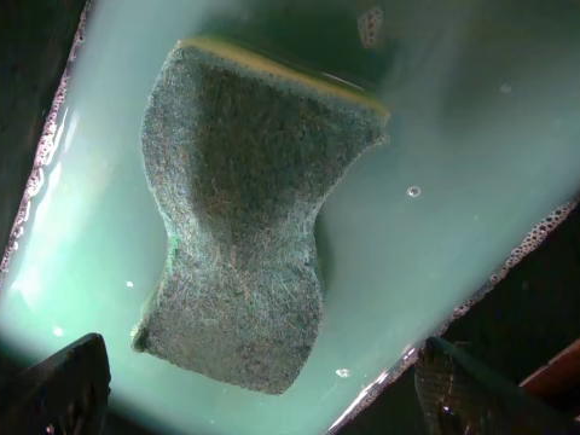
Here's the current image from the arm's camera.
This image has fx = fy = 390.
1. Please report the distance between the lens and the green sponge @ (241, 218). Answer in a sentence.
From where the picture was taken, the green sponge @ (241, 218) is about 5.3 inches away.
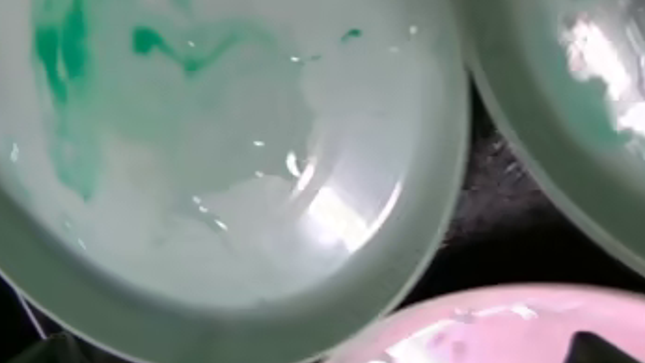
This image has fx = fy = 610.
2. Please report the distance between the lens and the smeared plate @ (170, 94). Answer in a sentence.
From where the picture was taken, the smeared plate @ (170, 94) is about 7.4 inches away.
